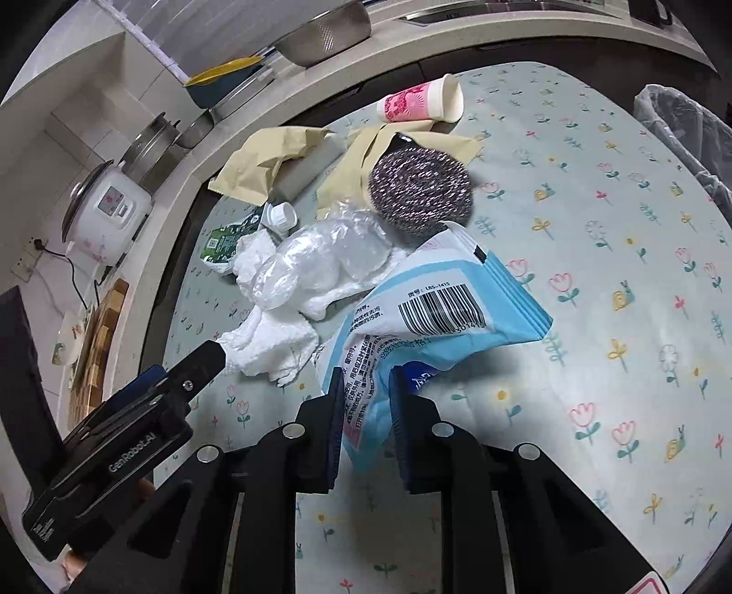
<question>What depth would a depth sensor at the camera report for the barcode at (x=439, y=311)? Measure in centimeters.</question>
<answer>10 cm</answer>
<question>The barcode at (x=439, y=311) and the spot at pixel (x=538, y=198): distance? Measure in centimeters.</question>
<answer>15 cm</answer>
<question>From the camera, how far is the spot at pixel (x=459, y=306)? Measure in centimeters.</question>
<answer>10 cm</answer>
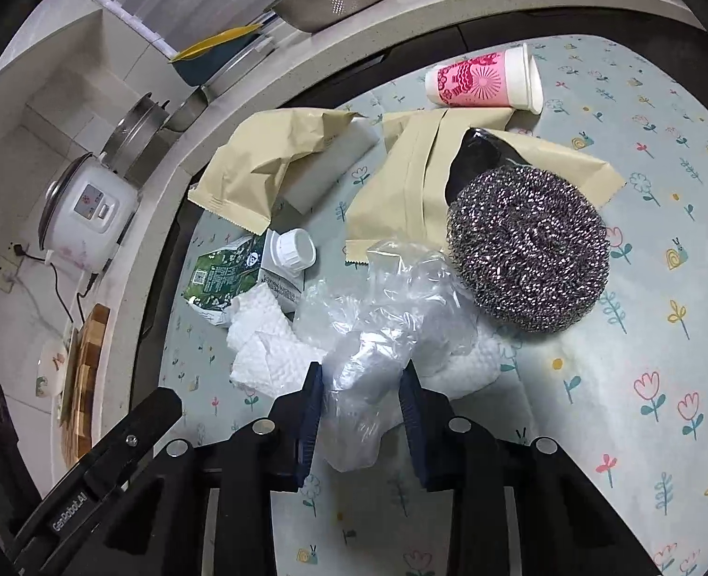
<question>What depth would a depth sensor at the camera report for the green milk carton at (x=223, y=274)? Measure in centimeters.</question>
<answer>24 cm</answer>
<question>The white paper towel at (x=265, y=350) and the green milk carton at (x=223, y=274): distance? Measure in centimeters.</question>
<answer>12 cm</answer>
<question>From the camera, how far is the steel scourer at (x=530, y=246)? Measure in centimeters.</question>
<answer>9 cm</answer>
